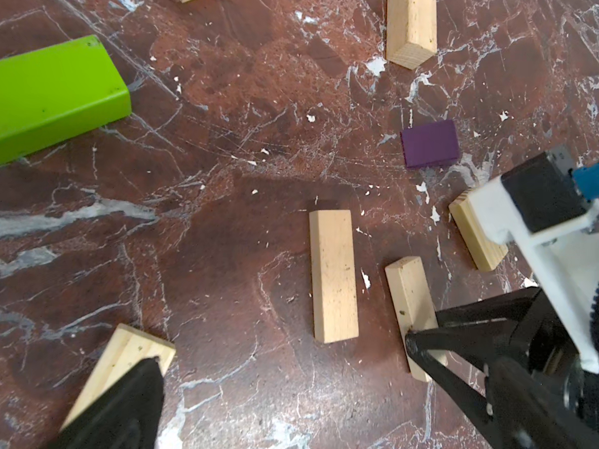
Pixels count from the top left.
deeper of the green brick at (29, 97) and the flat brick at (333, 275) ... The flat brick.
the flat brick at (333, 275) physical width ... 2.8 cm.
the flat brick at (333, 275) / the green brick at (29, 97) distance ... 17.1 cm.
